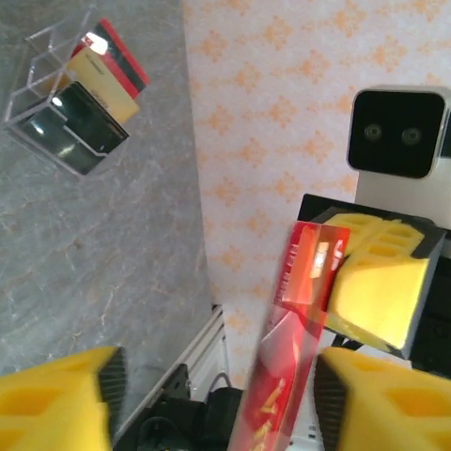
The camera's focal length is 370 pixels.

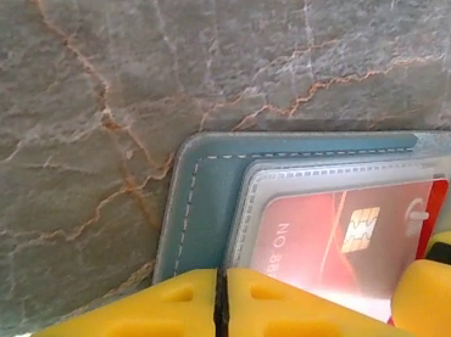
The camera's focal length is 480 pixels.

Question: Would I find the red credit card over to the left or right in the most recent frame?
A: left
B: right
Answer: B

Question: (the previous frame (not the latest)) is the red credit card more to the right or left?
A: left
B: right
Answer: A

